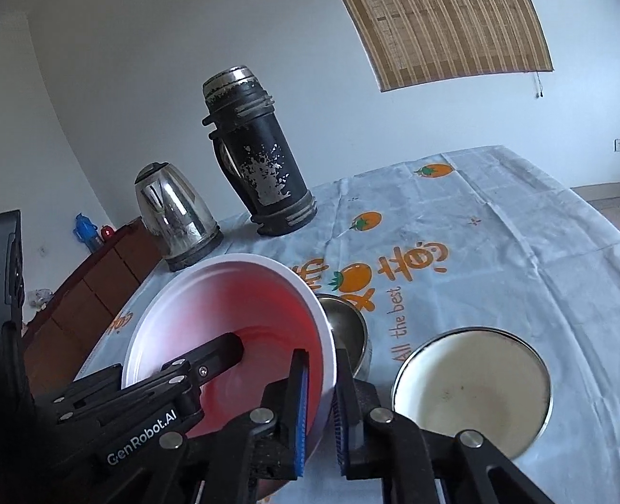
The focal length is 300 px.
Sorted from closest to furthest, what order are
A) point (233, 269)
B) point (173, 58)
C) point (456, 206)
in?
point (233, 269), point (456, 206), point (173, 58)

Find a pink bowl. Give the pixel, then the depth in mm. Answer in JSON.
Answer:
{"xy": [236, 306], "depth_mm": 167}

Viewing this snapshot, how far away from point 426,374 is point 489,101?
184.3 cm

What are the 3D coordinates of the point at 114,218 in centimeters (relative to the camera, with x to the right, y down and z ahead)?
(-190.5, -37.2, 241.3)

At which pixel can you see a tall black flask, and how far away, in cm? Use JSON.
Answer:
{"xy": [260, 158], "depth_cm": 50.3}

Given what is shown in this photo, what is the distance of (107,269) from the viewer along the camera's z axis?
189.7 cm

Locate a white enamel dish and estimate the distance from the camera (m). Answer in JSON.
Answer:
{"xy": [471, 393], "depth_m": 0.186}

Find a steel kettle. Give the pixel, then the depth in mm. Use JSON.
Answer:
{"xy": [174, 215], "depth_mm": 617}

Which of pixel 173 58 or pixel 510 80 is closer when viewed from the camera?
pixel 510 80

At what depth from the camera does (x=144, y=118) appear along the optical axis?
5.953ft

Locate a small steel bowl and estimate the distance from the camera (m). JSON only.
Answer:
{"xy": [346, 330], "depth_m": 0.226}

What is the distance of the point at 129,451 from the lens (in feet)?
0.201

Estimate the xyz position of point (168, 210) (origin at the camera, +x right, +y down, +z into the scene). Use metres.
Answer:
(-0.318, -0.100, 0.606)

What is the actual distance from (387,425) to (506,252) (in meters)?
0.319

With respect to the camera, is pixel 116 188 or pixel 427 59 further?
pixel 116 188

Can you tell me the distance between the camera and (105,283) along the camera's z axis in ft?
6.087

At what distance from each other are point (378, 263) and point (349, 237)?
0.317 ft

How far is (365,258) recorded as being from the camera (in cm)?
40.0

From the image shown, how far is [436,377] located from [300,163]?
5.865 ft

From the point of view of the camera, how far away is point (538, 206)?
0.340 meters

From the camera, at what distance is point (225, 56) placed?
1515mm

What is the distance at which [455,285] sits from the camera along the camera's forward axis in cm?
29.2
